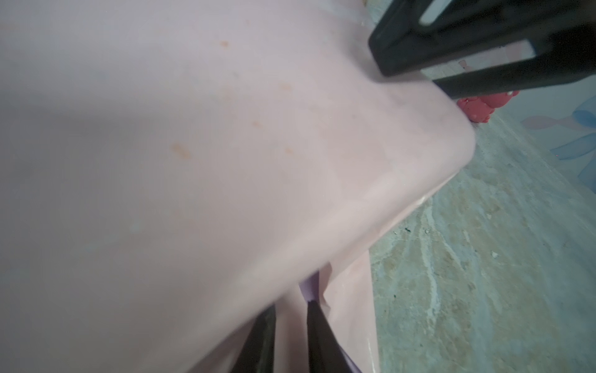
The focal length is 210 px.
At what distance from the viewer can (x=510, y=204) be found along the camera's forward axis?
0.24m

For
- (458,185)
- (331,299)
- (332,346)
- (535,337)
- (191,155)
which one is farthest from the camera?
(458,185)

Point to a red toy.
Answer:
(480,106)

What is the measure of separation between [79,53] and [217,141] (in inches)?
1.36

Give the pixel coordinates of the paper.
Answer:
(226, 162)

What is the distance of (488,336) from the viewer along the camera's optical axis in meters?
0.14

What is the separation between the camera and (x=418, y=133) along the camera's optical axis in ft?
0.23

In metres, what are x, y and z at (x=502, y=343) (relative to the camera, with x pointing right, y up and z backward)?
(0.143, -0.097, -0.142)

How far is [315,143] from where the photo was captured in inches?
2.03

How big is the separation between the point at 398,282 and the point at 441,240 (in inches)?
2.51

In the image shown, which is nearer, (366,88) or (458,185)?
(366,88)

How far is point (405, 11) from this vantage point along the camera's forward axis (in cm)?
6.4

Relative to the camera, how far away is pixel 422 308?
13.3 centimetres

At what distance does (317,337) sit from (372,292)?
0.227ft

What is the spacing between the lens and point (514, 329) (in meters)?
0.15

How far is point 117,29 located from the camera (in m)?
0.05

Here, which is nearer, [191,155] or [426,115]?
[191,155]

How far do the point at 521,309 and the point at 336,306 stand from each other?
0.17m

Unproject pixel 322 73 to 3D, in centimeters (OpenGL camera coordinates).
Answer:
(0.9, 3.5, -6.6)
